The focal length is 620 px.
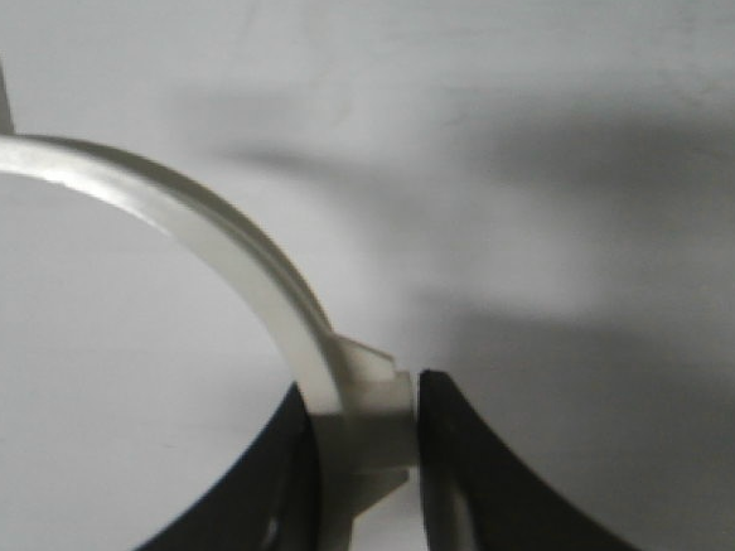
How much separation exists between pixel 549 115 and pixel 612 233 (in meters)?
0.035

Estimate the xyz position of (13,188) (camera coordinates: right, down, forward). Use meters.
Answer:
(-0.105, -0.026, 0.185)

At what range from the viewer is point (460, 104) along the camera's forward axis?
163mm

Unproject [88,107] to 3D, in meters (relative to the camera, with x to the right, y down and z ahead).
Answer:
(-0.080, -0.048, 0.178)

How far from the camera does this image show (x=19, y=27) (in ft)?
0.583

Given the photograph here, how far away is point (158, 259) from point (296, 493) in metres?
0.121

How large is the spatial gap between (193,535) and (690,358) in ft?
0.460

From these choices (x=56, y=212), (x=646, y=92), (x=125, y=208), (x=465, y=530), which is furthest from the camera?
(x=56, y=212)

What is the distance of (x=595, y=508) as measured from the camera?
0.569 ft

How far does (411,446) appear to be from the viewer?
3.46 inches

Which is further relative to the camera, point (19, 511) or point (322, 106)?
point (19, 511)

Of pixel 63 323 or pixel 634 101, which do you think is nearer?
pixel 634 101

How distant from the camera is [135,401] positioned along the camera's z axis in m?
0.190

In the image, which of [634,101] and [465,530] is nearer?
[465,530]

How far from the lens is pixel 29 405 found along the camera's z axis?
0.640 feet

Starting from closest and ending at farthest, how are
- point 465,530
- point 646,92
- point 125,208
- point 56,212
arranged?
1. point 465,530
2. point 125,208
3. point 646,92
4. point 56,212

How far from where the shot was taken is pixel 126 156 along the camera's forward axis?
0.101 m

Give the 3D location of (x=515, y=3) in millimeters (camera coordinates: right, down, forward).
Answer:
(38, -69, 157)

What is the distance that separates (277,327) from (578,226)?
0.097 m

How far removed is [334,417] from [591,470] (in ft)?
0.341

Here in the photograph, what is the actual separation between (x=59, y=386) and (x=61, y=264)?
3.8 centimetres

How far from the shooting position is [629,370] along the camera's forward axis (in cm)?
16.7

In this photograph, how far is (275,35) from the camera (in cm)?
16.8
